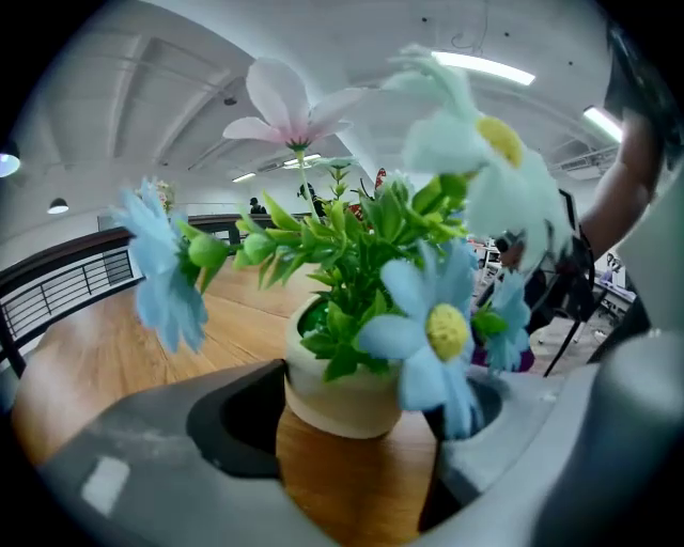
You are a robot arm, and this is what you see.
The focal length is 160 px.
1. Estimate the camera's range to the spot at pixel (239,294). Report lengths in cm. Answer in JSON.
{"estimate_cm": 32.2}
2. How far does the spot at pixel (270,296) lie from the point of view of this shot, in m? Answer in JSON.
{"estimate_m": 0.318}
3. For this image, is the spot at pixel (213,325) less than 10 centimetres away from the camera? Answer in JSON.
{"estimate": false}
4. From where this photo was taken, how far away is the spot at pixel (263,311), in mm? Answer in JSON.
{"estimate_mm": 261}
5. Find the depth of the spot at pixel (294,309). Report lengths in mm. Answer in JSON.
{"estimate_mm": 270}
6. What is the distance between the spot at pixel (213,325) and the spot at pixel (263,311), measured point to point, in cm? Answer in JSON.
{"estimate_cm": 8.6}
